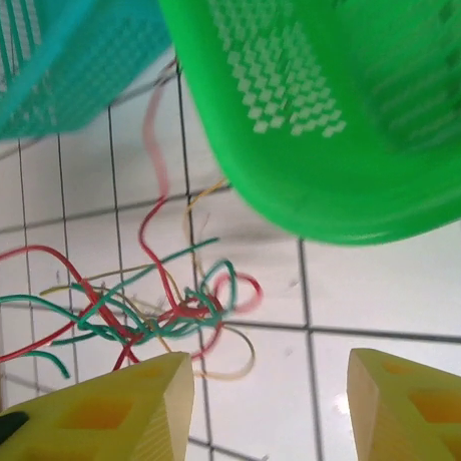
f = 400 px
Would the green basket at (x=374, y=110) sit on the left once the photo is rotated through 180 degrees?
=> yes
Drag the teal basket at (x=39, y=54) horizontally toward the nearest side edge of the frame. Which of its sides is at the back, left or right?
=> right
